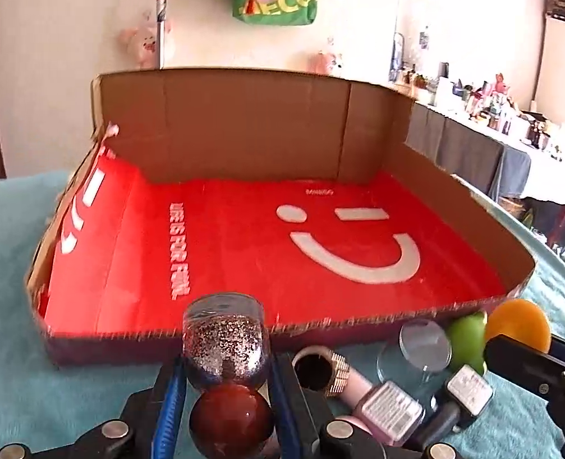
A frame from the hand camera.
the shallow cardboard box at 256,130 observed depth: 39.0 centimeters
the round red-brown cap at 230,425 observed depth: 8.4 centimeters
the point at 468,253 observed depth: 30.9 centimeters
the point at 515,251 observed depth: 25.5 centimeters
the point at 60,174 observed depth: 40.4 centimeters
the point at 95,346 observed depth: 15.4 centimeters
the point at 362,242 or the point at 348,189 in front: the point at 362,242
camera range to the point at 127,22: 106.2 centimeters
